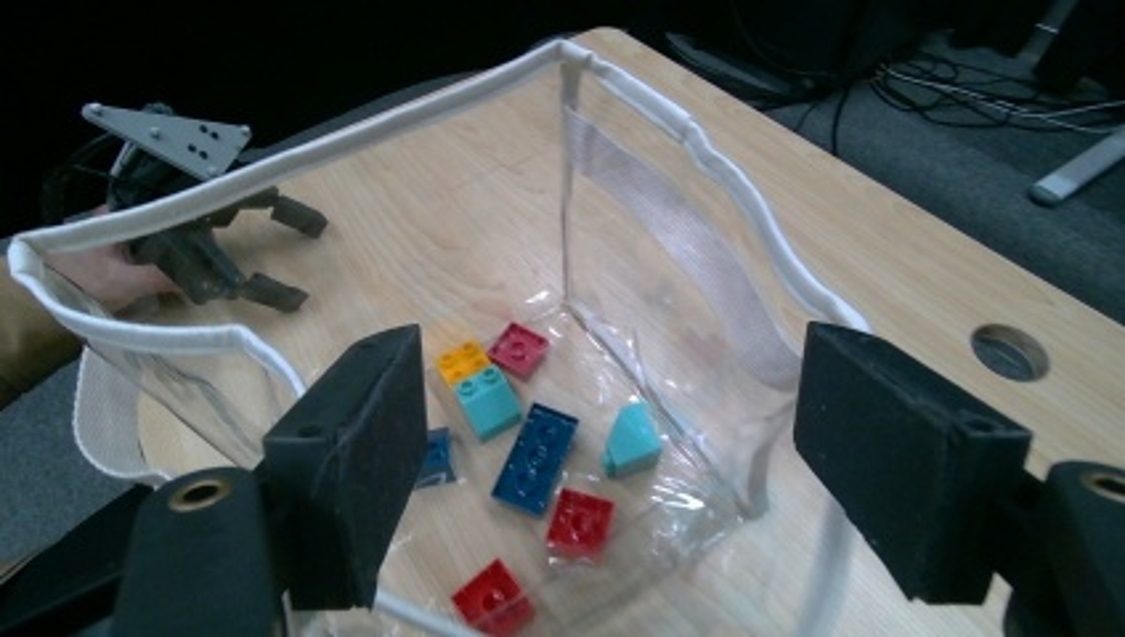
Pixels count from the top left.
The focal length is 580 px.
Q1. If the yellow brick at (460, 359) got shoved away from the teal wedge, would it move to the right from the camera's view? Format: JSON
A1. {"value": "no"}

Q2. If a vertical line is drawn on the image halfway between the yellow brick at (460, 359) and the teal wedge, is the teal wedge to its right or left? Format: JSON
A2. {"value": "right"}

